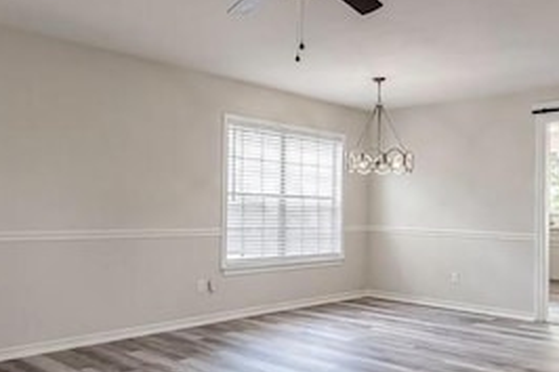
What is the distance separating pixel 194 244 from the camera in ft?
18.9

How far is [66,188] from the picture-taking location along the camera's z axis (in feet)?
16.0

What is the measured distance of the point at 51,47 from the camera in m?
4.83

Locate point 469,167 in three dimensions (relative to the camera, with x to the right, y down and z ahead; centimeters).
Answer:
(239, -23, 670)

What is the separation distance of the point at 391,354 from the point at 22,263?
316 centimetres

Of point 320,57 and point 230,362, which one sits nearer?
point 230,362

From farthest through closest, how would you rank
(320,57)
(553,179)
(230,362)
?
(553,179) → (320,57) → (230,362)

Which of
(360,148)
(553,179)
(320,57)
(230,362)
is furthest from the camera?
(553,179)

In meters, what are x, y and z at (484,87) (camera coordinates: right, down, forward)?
(2.35, -1.12, 6.14)

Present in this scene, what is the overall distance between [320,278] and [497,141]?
2.77 metres

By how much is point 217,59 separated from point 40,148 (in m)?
1.76

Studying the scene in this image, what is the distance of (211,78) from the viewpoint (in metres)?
5.94

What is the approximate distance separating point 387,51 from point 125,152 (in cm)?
259

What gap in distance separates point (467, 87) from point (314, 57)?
81.6 inches

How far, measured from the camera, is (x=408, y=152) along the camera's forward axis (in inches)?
281

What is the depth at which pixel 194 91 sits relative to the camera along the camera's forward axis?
5.81 m

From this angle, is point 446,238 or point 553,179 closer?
point 446,238

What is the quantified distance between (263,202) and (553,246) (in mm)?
5707

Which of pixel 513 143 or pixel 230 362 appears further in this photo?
pixel 513 143

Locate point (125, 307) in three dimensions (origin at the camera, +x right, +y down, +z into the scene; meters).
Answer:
(-1.43, 1.15, 5.22)

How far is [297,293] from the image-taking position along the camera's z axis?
6766 mm

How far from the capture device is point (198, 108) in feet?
19.1

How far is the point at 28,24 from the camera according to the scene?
4506mm
